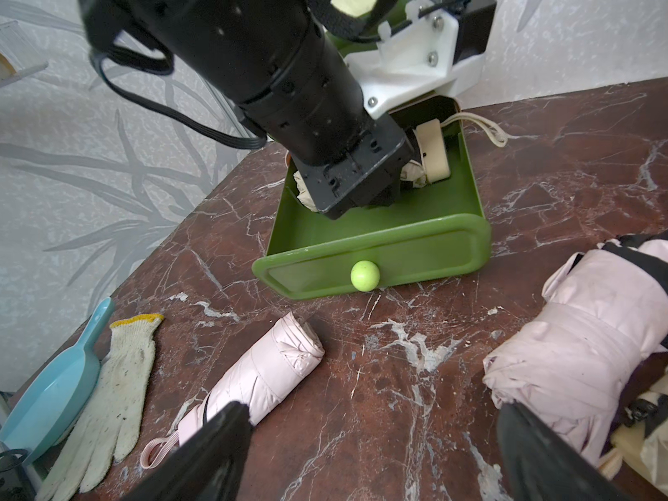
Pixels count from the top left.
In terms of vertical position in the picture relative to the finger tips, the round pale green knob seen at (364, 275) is further up.
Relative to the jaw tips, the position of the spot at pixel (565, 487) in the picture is lower.
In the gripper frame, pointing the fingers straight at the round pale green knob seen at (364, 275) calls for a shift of 10 millimeters to the left and 34 millimeters down.
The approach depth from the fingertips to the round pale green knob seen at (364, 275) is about 142 millimeters.
